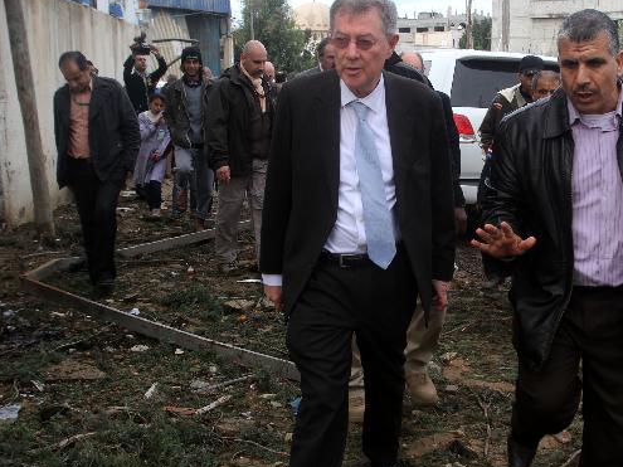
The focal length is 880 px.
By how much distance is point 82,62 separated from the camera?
7084mm

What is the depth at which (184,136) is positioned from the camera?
995 centimetres

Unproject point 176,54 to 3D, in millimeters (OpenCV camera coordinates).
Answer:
(-3666, -4912, 24680)

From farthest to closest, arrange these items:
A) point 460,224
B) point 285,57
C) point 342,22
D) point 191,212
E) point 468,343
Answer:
point 285,57 > point 191,212 > point 468,343 > point 460,224 > point 342,22

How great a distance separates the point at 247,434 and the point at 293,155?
1.75 meters

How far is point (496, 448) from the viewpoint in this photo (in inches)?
165

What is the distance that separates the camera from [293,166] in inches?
126

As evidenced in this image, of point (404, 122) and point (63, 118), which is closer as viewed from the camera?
point (404, 122)

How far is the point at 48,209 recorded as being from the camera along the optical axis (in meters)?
9.07

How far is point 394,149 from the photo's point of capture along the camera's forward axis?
3.17 metres

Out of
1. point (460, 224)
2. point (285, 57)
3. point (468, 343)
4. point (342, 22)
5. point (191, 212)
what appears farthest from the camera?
point (285, 57)

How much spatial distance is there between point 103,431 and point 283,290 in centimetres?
155

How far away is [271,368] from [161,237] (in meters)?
4.78

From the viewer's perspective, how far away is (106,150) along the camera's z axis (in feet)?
23.0

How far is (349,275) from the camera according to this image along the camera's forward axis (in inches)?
123

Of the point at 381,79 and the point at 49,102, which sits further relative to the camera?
the point at 49,102

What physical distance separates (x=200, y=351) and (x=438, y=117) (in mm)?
2810

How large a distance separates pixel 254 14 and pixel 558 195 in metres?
55.7

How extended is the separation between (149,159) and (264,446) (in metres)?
7.03

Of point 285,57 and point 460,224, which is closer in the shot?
point 460,224

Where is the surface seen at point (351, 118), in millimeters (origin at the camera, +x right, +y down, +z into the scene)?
(146, -413, 3176)

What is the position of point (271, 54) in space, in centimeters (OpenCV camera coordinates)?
(-240, -1084, 5389)

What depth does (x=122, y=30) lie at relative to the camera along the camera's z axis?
16639 mm
